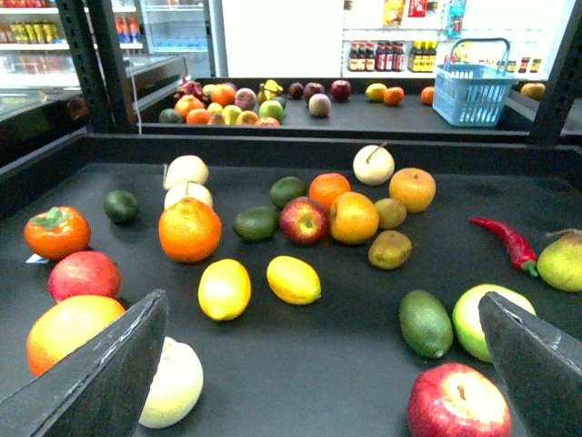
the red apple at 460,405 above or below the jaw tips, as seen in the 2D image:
below
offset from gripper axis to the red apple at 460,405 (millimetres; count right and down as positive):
[132, 210]
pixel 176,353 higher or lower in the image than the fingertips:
lower
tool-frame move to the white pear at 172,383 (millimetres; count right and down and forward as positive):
[-119, 229, 140]
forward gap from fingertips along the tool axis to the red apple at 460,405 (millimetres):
106
